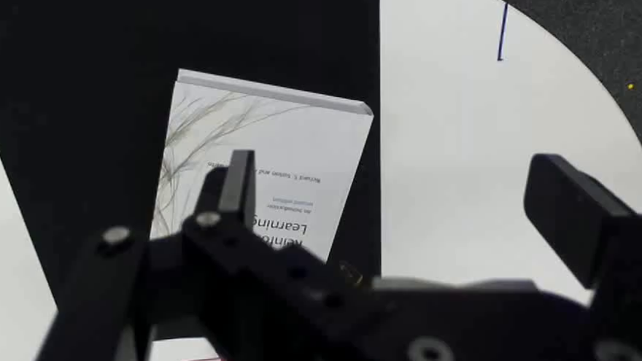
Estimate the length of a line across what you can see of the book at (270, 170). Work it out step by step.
True size ~ 18.1 cm
Edge pixels: (163, 153), (350, 184)
Size in pixels = sqrt((350 - 163)**2 + (184 - 153)**2) = 190 px
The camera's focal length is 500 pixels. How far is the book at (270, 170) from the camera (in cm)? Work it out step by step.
Depth = focal length * true size / size in pixels = 500 * 18.1 / 190 = 47.6 cm
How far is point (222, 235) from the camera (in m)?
0.107
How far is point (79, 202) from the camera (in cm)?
50.7
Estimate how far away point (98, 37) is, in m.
0.441
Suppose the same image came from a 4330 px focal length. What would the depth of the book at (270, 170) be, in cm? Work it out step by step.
Depth = focal length * true size / size in pixels = 4330 * 18.1 / 190 = 412.5 cm
